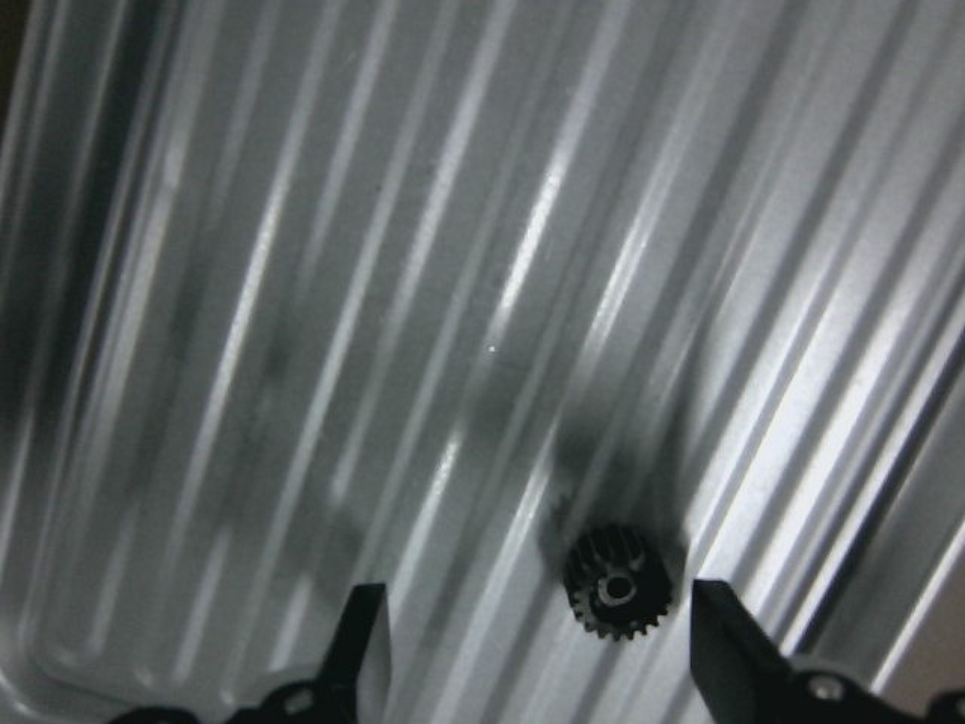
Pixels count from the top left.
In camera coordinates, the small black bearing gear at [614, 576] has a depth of 14.5 cm.
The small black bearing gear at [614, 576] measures 2.1 cm across.
